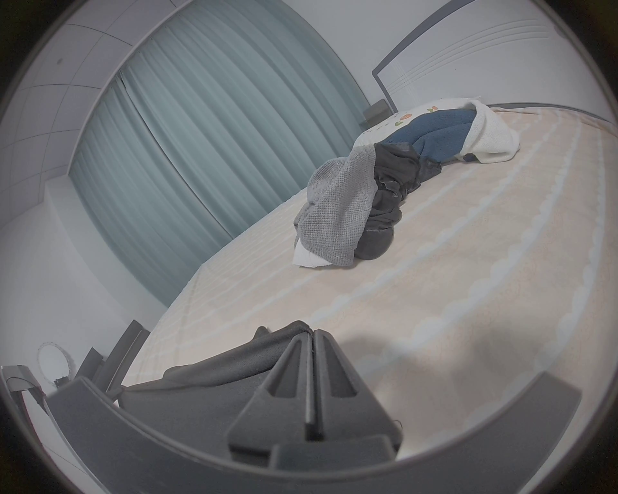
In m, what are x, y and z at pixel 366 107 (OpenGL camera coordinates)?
(0.515, 1.242, -1.174)

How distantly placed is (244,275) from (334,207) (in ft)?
1.152

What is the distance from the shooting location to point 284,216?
754 millimetres

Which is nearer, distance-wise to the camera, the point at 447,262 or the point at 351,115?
the point at 447,262

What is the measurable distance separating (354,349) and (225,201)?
1581mm

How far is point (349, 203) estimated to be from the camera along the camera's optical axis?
8.39 inches

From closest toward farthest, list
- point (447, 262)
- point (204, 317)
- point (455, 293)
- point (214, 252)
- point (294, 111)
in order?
1. point (455, 293)
2. point (447, 262)
3. point (204, 317)
4. point (294, 111)
5. point (214, 252)

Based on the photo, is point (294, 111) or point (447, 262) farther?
point (294, 111)

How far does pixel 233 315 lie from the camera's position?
30.5 cm

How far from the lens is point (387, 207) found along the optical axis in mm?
246

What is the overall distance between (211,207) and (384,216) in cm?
159.8

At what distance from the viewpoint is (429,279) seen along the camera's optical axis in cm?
13.5

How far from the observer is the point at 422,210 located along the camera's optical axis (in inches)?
8.44

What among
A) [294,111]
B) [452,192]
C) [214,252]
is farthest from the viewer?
[214,252]

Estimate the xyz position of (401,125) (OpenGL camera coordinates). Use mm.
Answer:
(326, 427, -458)

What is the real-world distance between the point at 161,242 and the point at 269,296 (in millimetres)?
1999

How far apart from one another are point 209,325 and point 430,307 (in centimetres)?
41.5

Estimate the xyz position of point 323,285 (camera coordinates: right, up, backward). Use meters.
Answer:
(0.020, -0.052, -0.224)

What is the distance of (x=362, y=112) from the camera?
3.939ft

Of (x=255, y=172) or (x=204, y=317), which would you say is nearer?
(x=204, y=317)

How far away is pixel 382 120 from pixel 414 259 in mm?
1344

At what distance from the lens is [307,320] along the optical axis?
7.49 inches

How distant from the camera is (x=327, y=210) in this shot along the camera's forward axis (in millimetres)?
201
